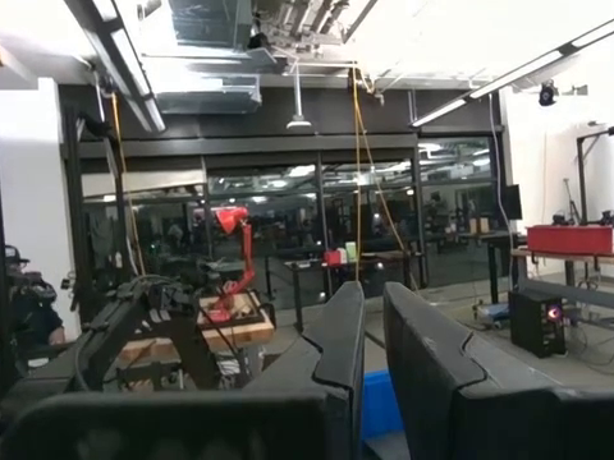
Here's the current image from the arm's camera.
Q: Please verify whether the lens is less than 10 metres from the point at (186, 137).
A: yes
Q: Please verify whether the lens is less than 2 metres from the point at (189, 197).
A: no
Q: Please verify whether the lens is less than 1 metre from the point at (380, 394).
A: yes
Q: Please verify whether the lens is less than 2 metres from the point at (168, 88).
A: no
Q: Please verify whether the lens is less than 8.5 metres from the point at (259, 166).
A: yes
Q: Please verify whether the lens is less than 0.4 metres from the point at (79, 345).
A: no
